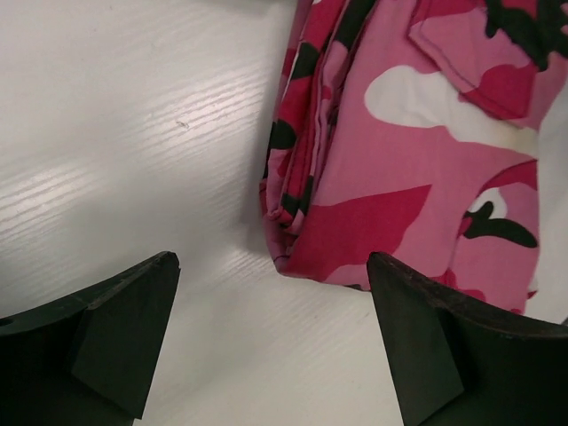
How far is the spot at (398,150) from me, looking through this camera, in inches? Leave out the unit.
8.2
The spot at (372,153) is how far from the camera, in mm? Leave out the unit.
197
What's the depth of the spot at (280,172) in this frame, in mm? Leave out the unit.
193
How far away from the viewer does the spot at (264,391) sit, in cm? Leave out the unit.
23.3
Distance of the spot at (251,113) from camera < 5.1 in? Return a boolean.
false
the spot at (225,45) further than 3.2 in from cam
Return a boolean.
true
